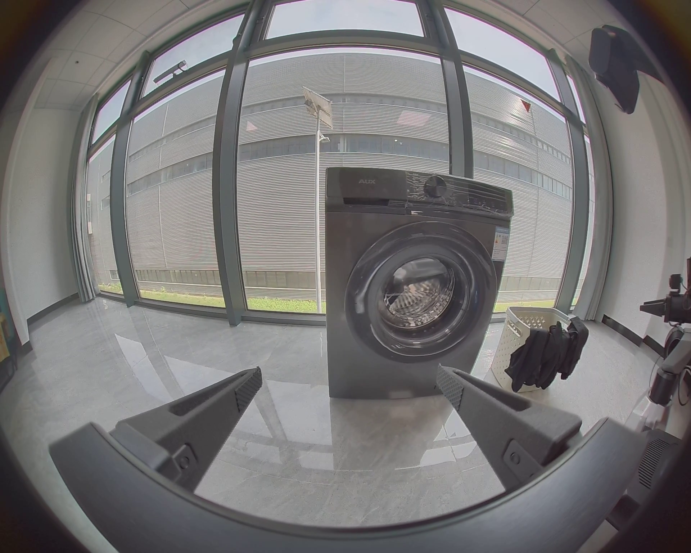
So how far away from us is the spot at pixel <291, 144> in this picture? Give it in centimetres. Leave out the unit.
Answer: 99.6
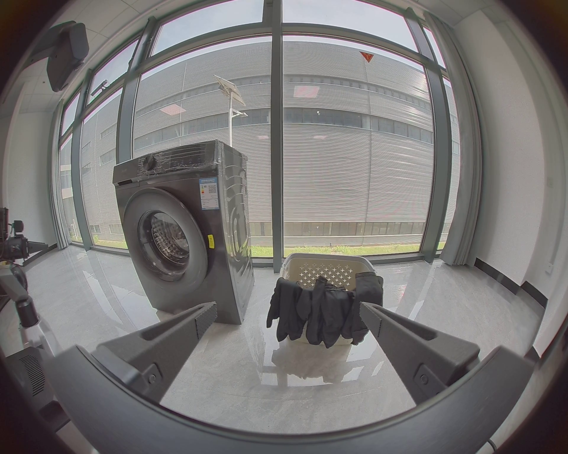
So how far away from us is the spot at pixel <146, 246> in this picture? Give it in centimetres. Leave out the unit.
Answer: 57.2
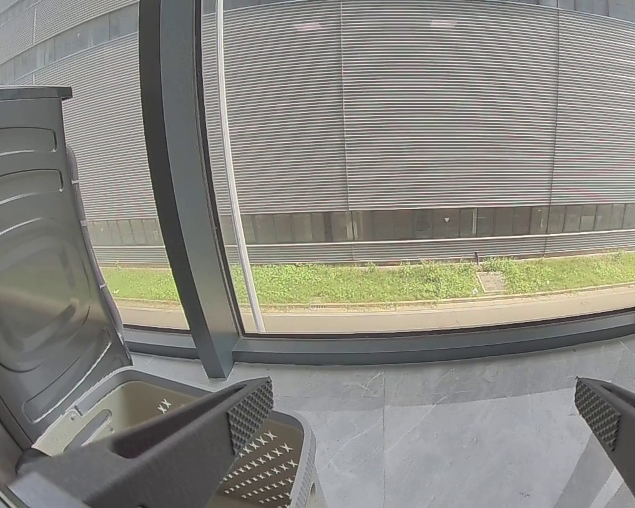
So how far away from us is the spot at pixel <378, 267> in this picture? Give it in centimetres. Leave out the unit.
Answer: 92.0
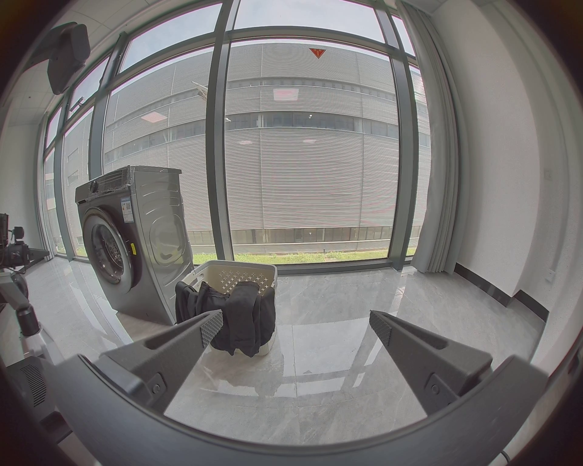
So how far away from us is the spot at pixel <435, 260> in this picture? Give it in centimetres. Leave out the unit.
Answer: 106.7
